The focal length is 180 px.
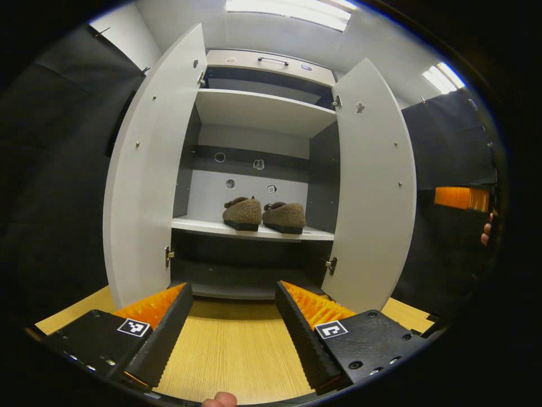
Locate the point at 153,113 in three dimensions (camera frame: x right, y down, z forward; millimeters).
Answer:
(-170, -156, 196)

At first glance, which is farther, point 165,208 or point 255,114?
point 255,114

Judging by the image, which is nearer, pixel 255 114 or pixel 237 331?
pixel 237 331

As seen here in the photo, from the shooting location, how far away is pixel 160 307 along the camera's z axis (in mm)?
84

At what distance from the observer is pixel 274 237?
0.419 metres

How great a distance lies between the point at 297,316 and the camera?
0.297 feet

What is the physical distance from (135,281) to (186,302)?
157 mm

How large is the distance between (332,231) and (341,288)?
0.186m

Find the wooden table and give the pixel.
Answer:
[232, 350]

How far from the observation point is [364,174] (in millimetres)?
382

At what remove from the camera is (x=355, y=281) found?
13.56 inches

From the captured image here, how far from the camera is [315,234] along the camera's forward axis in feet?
1.492

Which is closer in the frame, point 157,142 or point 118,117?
point 157,142

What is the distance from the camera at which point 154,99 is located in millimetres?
185

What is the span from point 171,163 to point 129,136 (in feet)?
0.625

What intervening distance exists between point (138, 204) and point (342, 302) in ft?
1.588

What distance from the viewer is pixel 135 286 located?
0.185m

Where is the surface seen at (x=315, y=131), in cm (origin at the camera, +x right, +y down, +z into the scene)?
(18.3, -31.6, 64.4)
